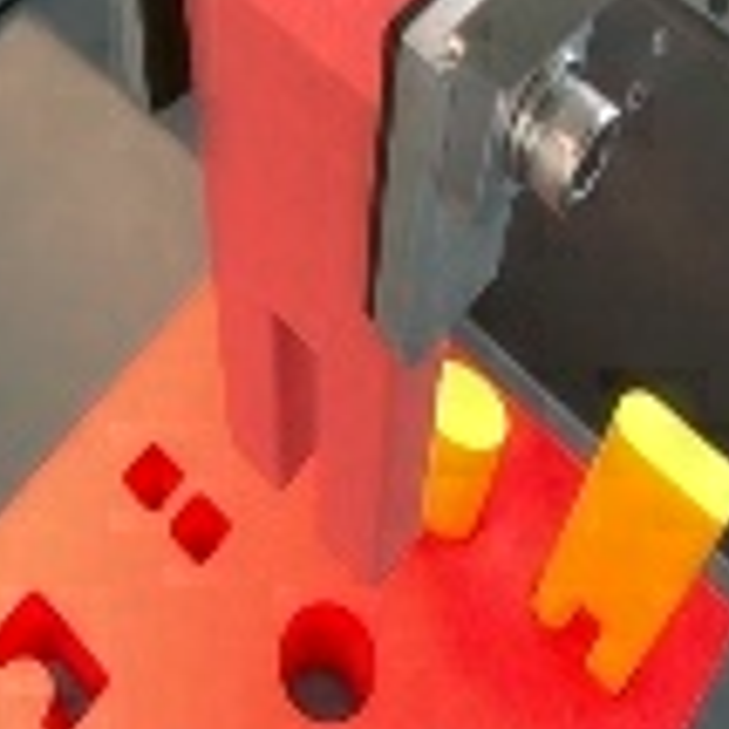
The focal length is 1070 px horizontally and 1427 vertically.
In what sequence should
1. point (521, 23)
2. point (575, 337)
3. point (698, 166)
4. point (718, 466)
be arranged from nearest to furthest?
point (521, 23) → point (718, 466) → point (698, 166) → point (575, 337)

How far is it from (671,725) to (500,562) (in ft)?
0.242

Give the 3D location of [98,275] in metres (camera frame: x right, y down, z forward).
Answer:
(-0.130, -0.032, 0.509)

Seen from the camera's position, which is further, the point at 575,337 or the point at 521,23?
the point at 575,337

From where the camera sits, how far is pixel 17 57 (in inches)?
22.08

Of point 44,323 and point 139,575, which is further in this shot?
point 44,323

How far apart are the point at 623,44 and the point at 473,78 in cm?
34.4

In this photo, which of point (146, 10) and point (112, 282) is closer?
point (146, 10)

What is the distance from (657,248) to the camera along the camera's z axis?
449 mm

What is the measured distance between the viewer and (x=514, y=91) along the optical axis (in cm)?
10.8

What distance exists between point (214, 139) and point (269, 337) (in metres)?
0.032

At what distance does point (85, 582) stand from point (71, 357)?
12.2 cm

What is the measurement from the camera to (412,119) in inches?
4.42

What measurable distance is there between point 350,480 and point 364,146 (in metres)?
0.065

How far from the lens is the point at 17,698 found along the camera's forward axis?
368 millimetres

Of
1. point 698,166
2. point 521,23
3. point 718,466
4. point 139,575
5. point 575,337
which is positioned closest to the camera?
point 521,23

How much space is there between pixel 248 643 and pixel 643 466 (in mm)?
150

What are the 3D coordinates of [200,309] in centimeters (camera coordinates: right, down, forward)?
(-7.0, -1.7, 44.9)

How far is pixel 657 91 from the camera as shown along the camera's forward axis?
0.425 m

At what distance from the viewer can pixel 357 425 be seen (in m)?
0.172

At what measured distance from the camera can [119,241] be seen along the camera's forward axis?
1.701 feet

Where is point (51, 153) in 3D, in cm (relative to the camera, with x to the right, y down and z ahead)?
(-16.2, -8.2, 53.7)

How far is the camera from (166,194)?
1.752 ft
